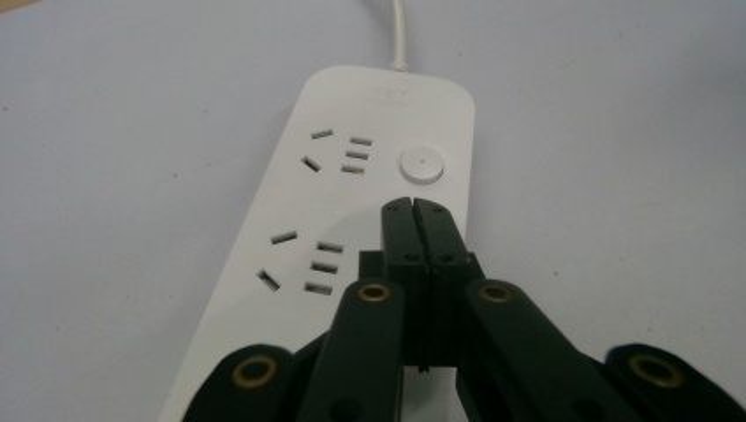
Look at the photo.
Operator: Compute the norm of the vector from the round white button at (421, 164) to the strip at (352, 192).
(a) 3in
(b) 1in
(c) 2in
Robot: (b)
